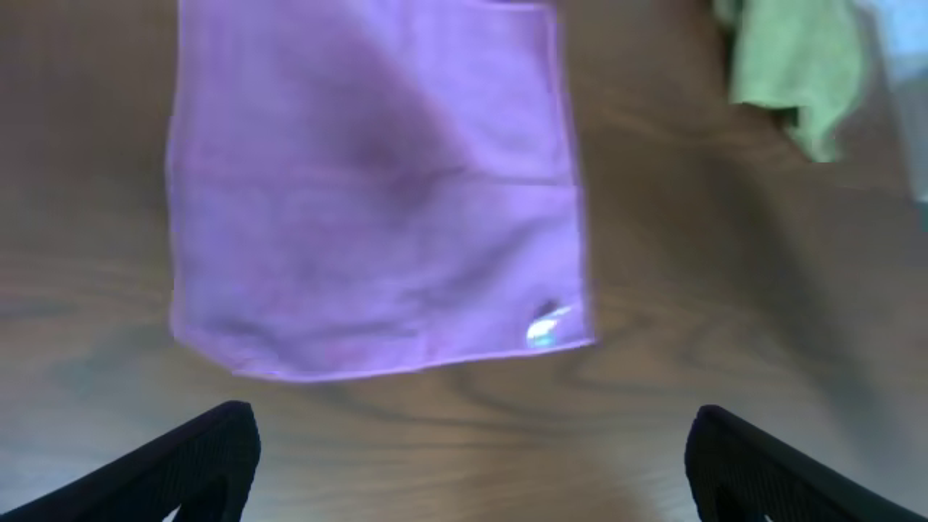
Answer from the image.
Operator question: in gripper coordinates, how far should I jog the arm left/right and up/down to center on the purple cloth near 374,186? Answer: Move the gripper 65 millimeters to the left and 25 millimeters down.
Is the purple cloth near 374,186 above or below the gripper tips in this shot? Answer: The purple cloth near 374,186 appears above the gripper tips in the shot.
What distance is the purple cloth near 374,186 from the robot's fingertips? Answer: Estimated at 258 millimeters.
